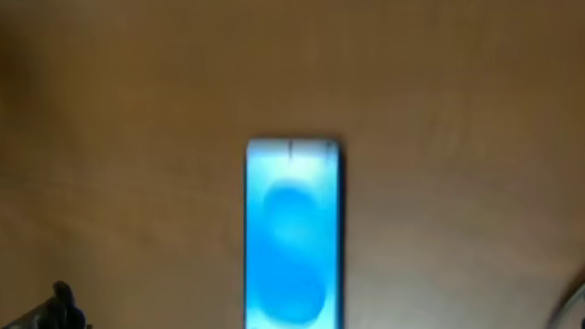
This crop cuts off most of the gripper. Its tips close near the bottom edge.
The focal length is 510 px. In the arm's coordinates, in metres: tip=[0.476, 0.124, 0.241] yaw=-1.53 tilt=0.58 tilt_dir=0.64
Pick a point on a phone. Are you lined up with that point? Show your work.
Phone: pixel (295, 294)
Where the gripper would land: (454, 207)
Offset right in the image ≈ -0.111 m
Offset up in the image ≈ -0.066 m
Image right, in the arm's axes = (cos(yaw), sin(yaw)) = (cos(-1.53), sin(-1.53)) = (0.041, -0.999)
Image up, in the arm's axes = (-sin(yaw), cos(yaw)) = (0.999, 0.041)
Move = offset right × image right + offset up × image up = -0.111 × (0.041, -0.999) + (-0.066) × (0.999, 0.041) = (-0.070, 0.108) m
New position = tip + move = (0.476, 0.124) + (-0.070, 0.108) = (0.406, 0.232) m
Distance to move = √((-0.070)² + 0.108²) = 0.129 m
Lined up (within 0.02 m)? 0.129 ≥ 0.02, so no
